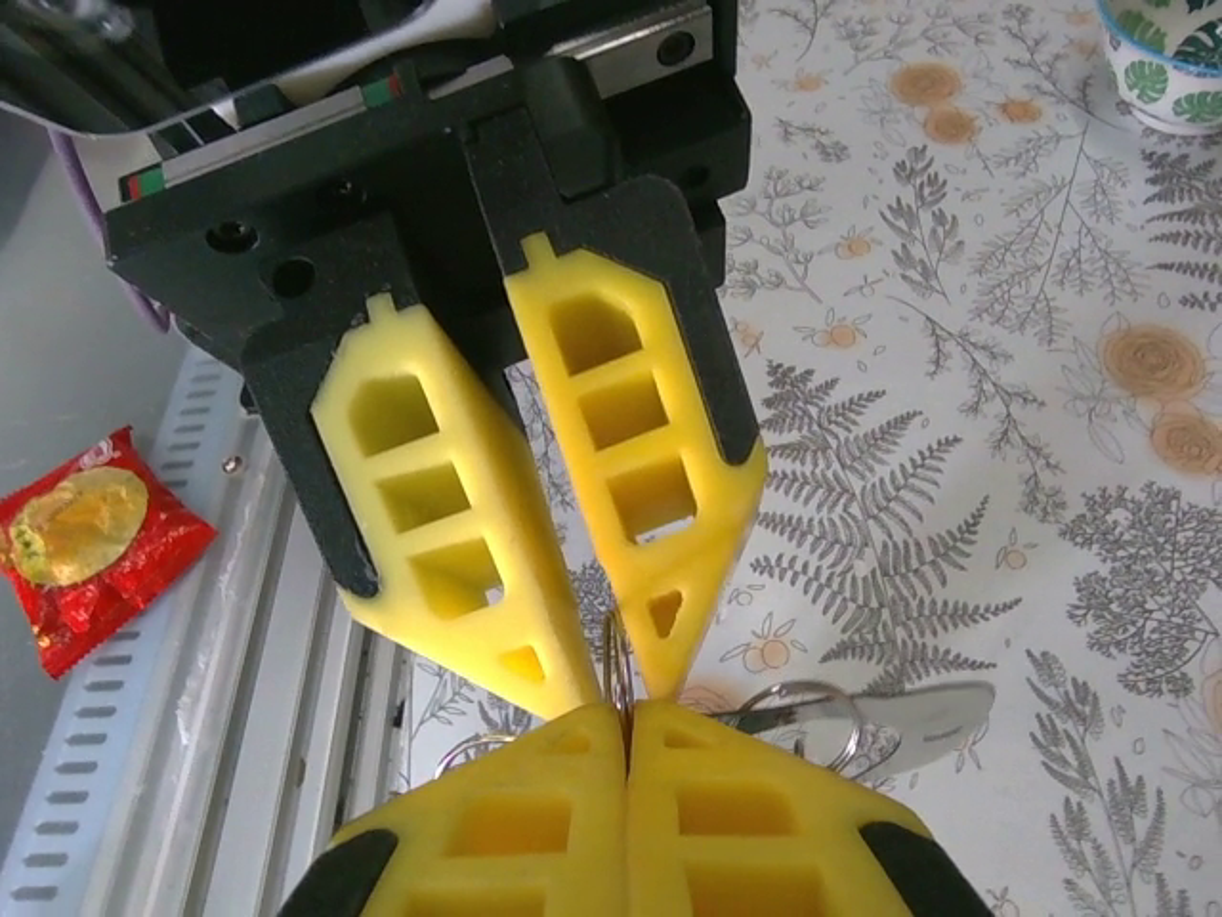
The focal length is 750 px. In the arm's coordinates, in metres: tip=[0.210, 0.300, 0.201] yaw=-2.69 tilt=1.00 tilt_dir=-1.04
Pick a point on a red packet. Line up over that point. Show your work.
Red packet: pixel (96, 539)
Going straight down, the gripper lands at: (693, 850)
Gap right in the image ~ -0.255 m
Gap up in the image ~ 0.126 m
Image right, in the arm's axes = (cos(yaw), sin(yaw)) = (cos(-2.69), sin(-2.69)) = (-0.900, -0.436)
Image up, in the arm's axes = (-sin(yaw), cos(yaw)) = (0.436, -0.900)
Move = gap right * image right + gap up * image up = -0.255 * (-0.900, -0.436) + 0.126 * (0.436, -0.900) = (0.284, -0.002) m
New position = tip + move = (0.210, 0.300) + (0.284, -0.002) = (0.494, 0.298) m
Distance to move = sqrt(0.284**2 + (-0.002)**2) = 0.284 m
Lined up already (within 0.02 m)? 0.284 >= 0.02, so no
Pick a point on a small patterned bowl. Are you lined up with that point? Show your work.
Small patterned bowl: pixel (1159, 86)
Going straight down, the gripper lands at: (693, 850)
Gap right in the image ~ 0.244 m
Gap up in the image ~ 0.311 m
Image right, in the arm's axes = (cos(yaw), sin(yaw)) = (cos(-2.69), sin(-2.69)) = (-0.900, -0.436)
Image up, in the arm's axes = (-sin(yaw), cos(yaw)) = (0.436, -0.900)
Move = gap right * image right + gap up * image up = 0.244 * (-0.900, -0.436) + 0.311 * (0.436, -0.900) = (-0.084, -0.386) m
New position = tip + move = (0.210, 0.300) + (-0.084, -0.386) = (0.126, -0.086) m
Distance to move = sqrt((-0.084)**2 + (-0.386)**2) = 0.395 m
Lined up (within 0.02 m)? 0.395 >= 0.02, so no
